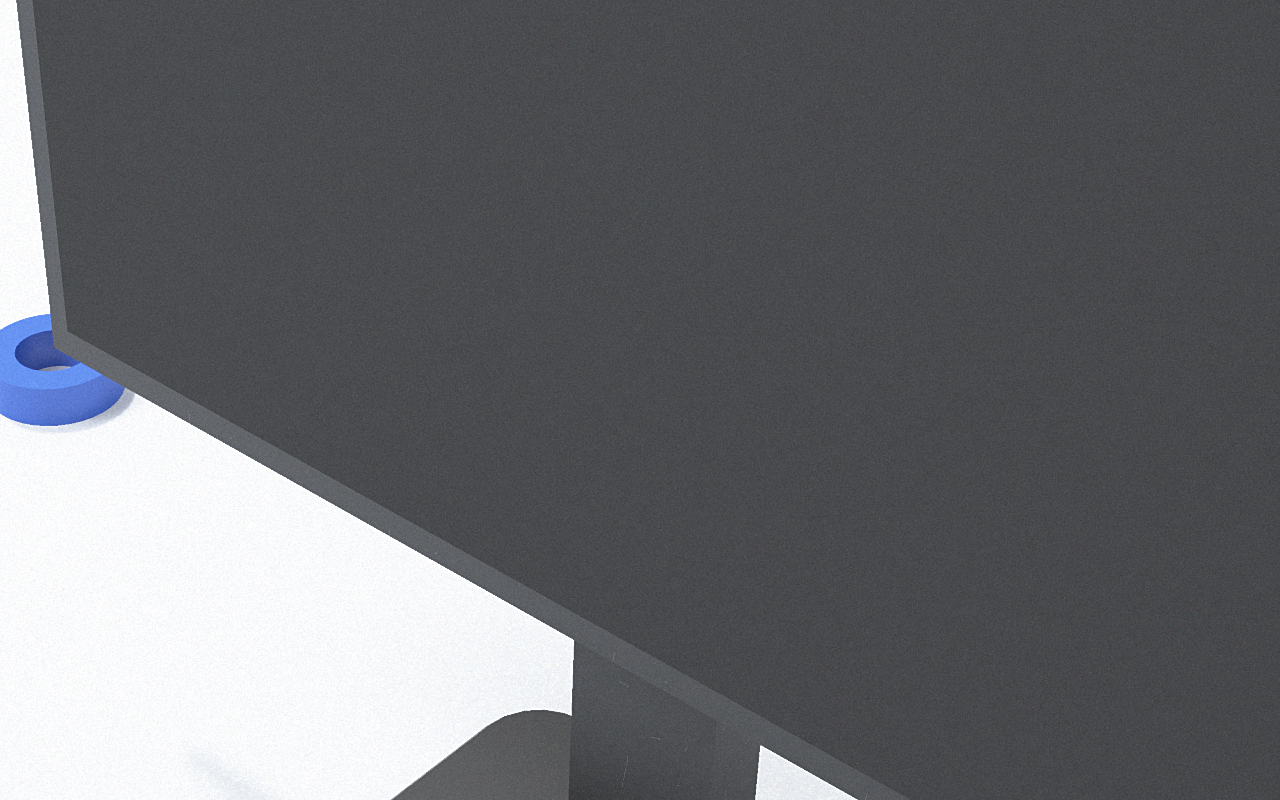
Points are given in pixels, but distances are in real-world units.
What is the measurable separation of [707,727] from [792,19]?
9.53 inches

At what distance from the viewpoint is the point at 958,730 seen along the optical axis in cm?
66.8

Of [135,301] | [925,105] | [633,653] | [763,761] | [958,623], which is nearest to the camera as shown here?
[925,105]

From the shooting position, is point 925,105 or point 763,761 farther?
point 763,761

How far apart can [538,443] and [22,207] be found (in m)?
0.570

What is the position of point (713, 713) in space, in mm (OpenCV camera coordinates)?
(21, 91, 731)

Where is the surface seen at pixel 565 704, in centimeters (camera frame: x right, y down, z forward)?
(-2.8, 11.4, 94.3)

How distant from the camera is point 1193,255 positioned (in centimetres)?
55.5

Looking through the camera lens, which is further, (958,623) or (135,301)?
(135,301)

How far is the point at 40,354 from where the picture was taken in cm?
110.4

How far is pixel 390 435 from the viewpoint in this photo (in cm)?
77.1

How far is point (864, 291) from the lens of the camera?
2.039 feet

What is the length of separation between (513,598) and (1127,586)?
0.224 m

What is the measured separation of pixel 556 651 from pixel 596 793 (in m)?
0.170

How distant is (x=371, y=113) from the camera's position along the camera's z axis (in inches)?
28.00

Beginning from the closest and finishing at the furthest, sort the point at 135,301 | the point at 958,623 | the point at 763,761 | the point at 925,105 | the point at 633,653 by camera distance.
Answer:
the point at 925,105 → the point at 958,623 → the point at 633,653 → the point at 135,301 → the point at 763,761

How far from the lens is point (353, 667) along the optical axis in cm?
95.5

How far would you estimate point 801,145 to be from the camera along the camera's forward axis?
0.614m

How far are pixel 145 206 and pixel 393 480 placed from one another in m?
0.120

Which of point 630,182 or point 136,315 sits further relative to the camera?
point 136,315

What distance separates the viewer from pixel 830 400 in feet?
2.116

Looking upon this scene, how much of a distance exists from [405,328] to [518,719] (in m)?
0.225

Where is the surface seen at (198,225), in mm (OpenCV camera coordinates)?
(-138, -54, 788)
